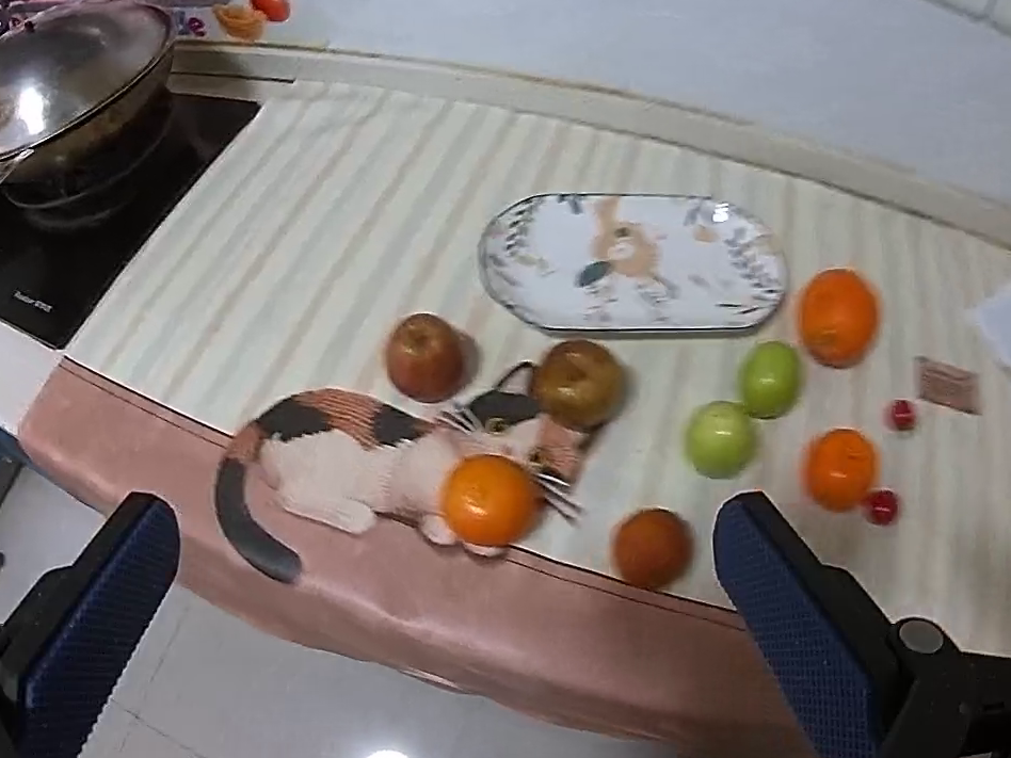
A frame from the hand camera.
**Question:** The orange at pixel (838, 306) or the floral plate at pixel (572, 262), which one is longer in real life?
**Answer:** floral plate

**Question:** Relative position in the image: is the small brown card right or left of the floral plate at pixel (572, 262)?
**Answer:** right

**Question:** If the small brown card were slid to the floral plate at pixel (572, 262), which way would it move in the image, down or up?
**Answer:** up

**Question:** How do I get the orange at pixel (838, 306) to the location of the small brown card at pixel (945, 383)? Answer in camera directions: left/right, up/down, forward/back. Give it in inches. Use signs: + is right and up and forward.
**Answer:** [+6, -3, +0]

